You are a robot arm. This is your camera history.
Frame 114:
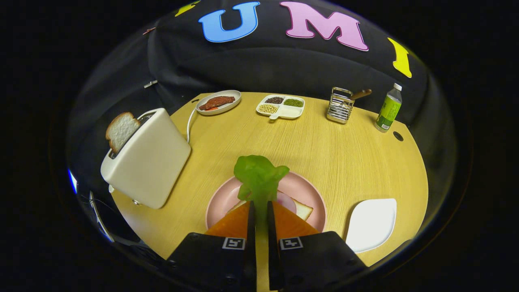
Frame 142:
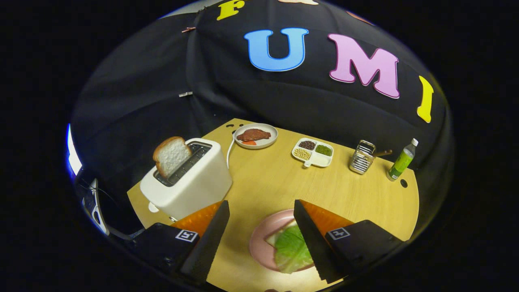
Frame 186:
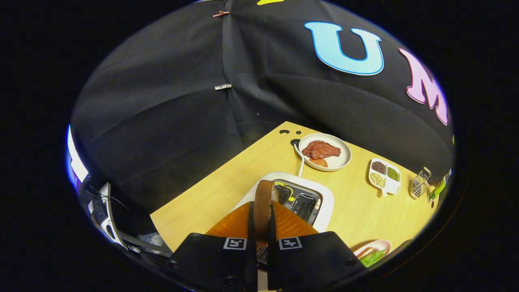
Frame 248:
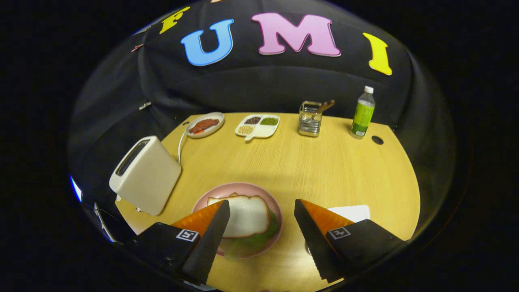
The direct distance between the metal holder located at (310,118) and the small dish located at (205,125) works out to 471 mm.
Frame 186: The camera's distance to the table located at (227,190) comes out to 348 mm.
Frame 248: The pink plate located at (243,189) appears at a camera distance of 290 mm.
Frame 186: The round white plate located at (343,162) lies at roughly 413 mm from the camera.
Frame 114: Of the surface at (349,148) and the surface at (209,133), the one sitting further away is the surface at (209,133).
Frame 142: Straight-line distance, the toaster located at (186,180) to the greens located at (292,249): 267 mm.
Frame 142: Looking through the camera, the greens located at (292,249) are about 200 mm away.
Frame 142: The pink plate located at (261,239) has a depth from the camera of 231 mm.
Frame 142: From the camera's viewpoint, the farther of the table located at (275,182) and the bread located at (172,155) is the table.
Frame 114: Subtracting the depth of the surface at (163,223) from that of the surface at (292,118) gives 215 mm.
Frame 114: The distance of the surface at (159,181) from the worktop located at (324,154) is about 381 mm.
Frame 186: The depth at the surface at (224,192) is 345 mm.
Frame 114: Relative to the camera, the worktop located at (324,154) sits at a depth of 298 mm.
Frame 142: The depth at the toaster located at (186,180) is 204 mm.
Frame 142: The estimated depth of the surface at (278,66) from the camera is 510 mm.
